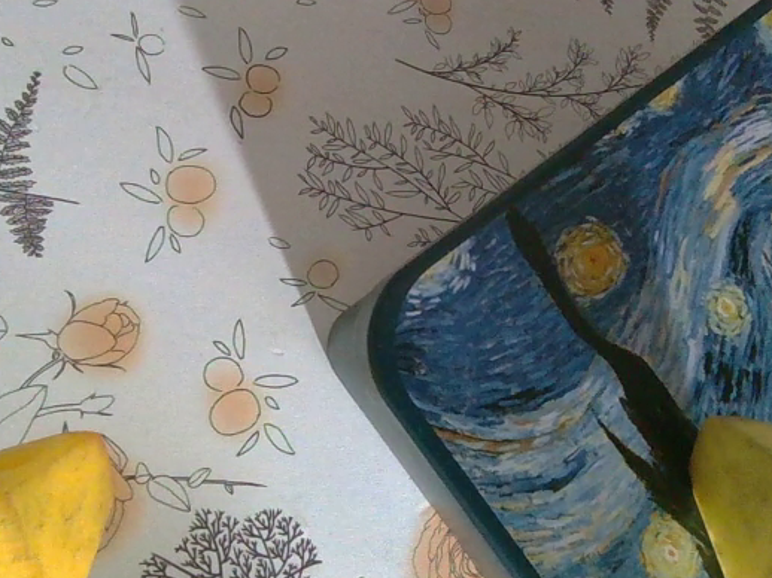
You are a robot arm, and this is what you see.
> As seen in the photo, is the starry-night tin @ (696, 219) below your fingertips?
No.
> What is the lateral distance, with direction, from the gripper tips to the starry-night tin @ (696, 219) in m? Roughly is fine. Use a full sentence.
The lateral offset of the starry-night tin from the gripper fingertips is 0.05 m to the right.
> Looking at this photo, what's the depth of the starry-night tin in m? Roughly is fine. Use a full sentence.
The starry-night tin has a depth from the camera of 0.10 m.
